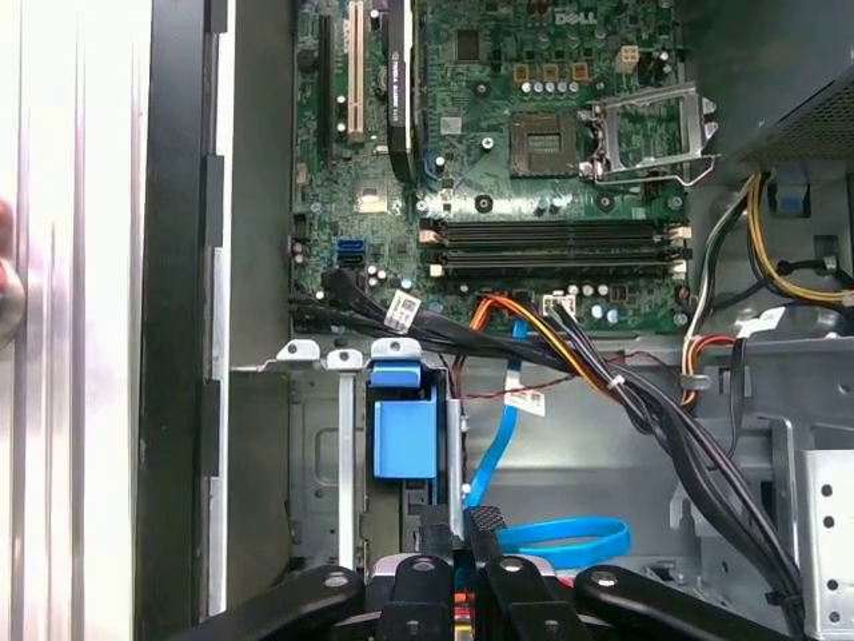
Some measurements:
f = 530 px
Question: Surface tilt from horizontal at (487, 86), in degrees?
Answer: 1

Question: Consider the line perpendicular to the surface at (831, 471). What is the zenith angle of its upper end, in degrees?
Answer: 2

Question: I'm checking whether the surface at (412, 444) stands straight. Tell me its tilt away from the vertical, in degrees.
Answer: 87

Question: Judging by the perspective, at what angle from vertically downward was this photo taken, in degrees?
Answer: 5

